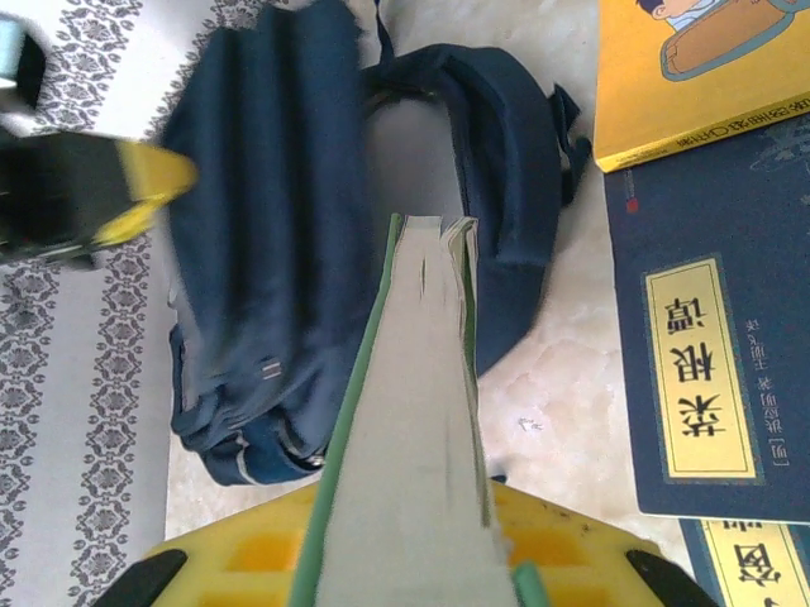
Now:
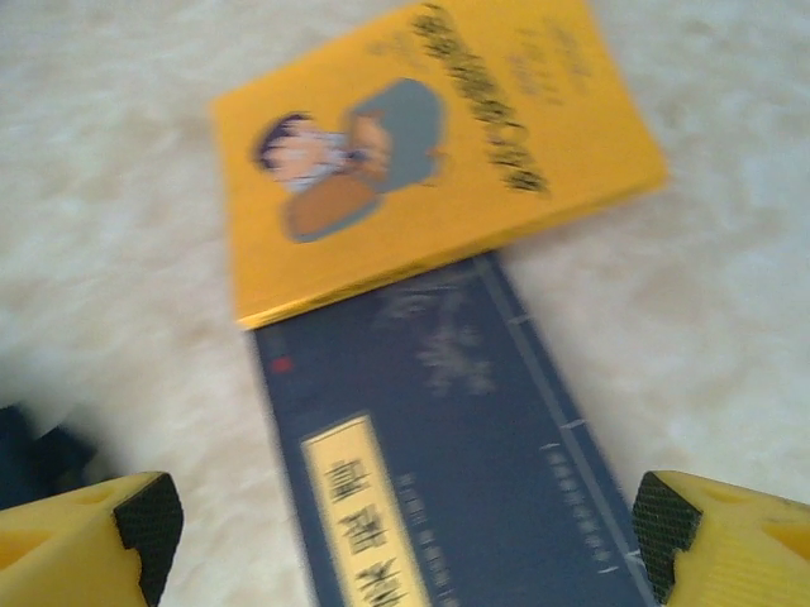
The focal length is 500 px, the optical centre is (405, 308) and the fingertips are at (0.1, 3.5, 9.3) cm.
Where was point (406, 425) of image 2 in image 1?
[761, 272]
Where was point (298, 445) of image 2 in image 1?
[635, 280]
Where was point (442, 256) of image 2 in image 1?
out of view
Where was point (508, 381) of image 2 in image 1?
out of view
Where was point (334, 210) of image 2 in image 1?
[724, 41]
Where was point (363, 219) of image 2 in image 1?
[761, 45]
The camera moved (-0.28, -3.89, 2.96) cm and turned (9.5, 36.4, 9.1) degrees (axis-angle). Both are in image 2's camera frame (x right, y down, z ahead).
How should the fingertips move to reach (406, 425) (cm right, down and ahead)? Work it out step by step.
Same point in image 1: (761, 272)
Lens distortion: small
Corrected for the turn = (761, 272) rotated by (-9.5, -36.4, -9.1) degrees = (395, 334)
Parallax in y = 334 - 425 = -91 px
Pixels from centre = 334 - 308 = 26 px
Depth = (focal length * move down - pixels from centre * move ahead) / parallax = (500 * (-3.89) - 26 * 2.96) / (-91) = (-1945 - 76.96) / (-91) = -2021.96 / (-91) = 22.2 cm
Right of the camera = (x - centre x) * depth / focal length = (406 - 405) * 22.2 / 500 = 0.0 cm
Down from the camera = (y - centre y) * depth / focal length = (425 - 308) * 22.2 / 500 = 5.2 cm
From the fingertips = (right, down, depth) - fingertips = (0.0, 5.2, 22.2) - (0.1, 3.5, 9.3) = (-0.1, 1.7, 12.9) cm
Between the fingers? no
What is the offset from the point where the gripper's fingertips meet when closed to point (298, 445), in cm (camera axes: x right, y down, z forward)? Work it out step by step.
Same point in image 1: (635, 280)
Lens distortion: small
Corrected for the turn = (635, 280) rotated by (-9.5, -36.4, -9.1) degrees = (302, 356)
Parallax in y = 356 - 445 = -89 px
Pixels from centre = 356 - 308 = 48 px
Depth = (focal length * move down - pixels from centre * move ahead) / parallax = (500 * (-3.89) - 48 * 2.96) / (-89) = (-1945 - 142.08) / (-89) = -2087.08 / (-89) = 23.5 cm
Right of the camera = (x - centre x) * depth / focal length = (298 - 405) * 23.5 / 500 = -5.0 cm
Down from the camera = (y - centre y) * depth / focal length = (445 - 308) * 23.5 / 500 = 6.4 cm
From the fingertips = (right, down, depth) - fingertips = (-5.0, 6.4, 23.5) - (0.1, 3.5, 9.3) = (-5.1, 2.9, 14.2) cm
Between the fingers? no
